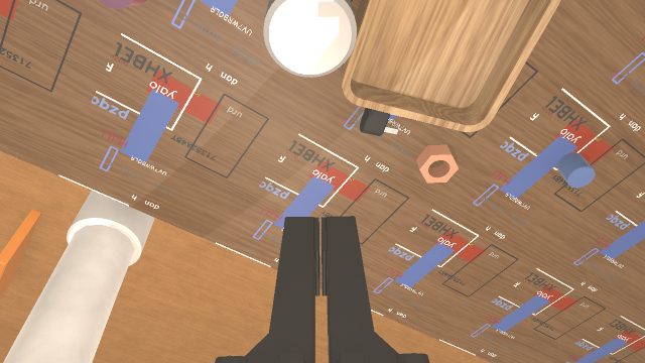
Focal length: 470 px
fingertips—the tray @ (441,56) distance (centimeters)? 36 cm
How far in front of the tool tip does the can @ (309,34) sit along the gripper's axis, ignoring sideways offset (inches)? 8 in
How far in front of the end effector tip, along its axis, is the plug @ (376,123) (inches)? 12 in
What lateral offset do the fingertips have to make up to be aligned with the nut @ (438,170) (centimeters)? Right: 14 cm
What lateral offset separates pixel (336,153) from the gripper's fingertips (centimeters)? Right: 2 cm
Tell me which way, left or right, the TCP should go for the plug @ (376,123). Right
